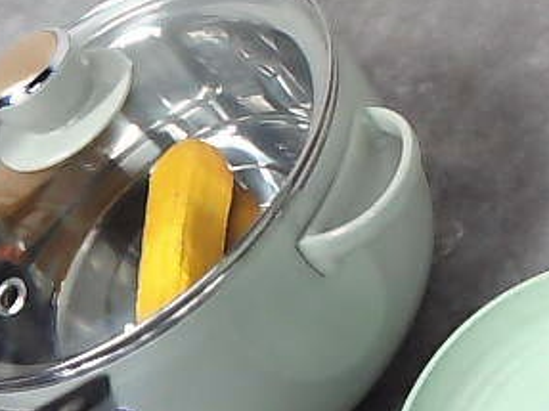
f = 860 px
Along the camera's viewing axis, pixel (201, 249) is 44.1cm out.
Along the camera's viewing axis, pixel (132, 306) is 48.5cm out.
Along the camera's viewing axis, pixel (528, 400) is 37.6cm out.
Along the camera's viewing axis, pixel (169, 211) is 44.8cm out.
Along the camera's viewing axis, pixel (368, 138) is 36.8cm out.
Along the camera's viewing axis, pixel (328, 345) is 37.2cm out.
